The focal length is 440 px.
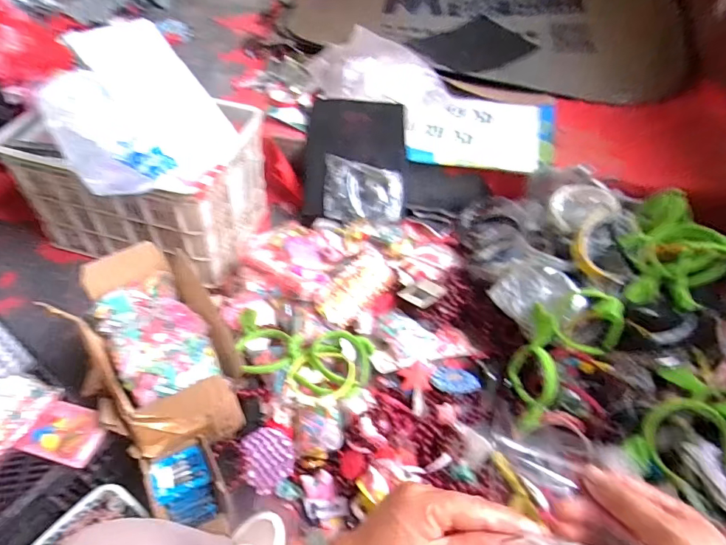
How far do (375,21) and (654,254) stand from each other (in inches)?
52.24

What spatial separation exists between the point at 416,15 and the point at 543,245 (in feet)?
3.84

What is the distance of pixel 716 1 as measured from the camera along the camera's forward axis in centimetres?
174.6

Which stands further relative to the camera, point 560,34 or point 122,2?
point 560,34

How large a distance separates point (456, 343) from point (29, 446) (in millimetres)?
818

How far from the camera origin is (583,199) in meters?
1.13

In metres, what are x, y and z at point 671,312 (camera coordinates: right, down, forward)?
(0.565, 0.073, 0.873)

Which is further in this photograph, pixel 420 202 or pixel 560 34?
pixel 560 34

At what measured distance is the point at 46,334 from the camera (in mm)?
936

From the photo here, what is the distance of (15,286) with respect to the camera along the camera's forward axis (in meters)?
0.99

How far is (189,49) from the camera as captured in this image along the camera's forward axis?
1545mm

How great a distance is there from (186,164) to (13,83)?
2.491ft

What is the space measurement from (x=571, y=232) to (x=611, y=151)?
48.3cm

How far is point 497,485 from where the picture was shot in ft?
2.47

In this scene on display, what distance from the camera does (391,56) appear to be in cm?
140.2

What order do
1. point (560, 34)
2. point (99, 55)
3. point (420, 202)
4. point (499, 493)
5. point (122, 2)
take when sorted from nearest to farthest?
1. point (499, 493)
2. point (99, 55)
3. point (420, 202)
4. point (122, 2)
5. point (560, 34)

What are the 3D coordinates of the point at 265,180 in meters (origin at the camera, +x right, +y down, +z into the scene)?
(-0.282, -0.263, 1.228)

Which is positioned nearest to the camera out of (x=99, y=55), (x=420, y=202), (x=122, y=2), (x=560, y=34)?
(x=99, y=55)

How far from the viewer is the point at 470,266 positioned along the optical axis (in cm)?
111.5

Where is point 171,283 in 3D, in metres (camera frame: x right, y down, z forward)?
(-0.357, 0.020, 0.777)

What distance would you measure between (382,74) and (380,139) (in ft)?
0.62

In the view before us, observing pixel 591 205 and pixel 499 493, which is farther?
pixel 591 205

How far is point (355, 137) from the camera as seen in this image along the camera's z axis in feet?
3.88
